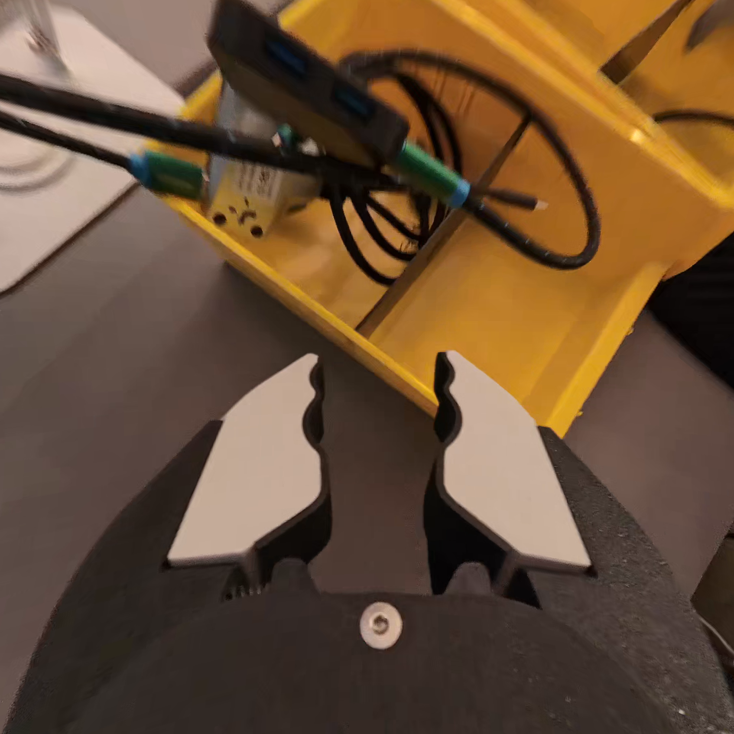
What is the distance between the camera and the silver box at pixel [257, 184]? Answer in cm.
Depth: 20.7cm.
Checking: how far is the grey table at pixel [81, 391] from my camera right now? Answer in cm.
Close to 26.5cm.
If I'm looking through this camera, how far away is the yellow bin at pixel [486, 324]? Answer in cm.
That's 29.3cm.
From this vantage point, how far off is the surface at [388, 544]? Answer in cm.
Close to 25.5cm.
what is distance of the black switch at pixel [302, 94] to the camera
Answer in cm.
The black switch at pixel [302, 94] sits about 10.6cm away.
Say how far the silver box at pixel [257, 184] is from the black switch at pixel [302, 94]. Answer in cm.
Just about 11.2cm.
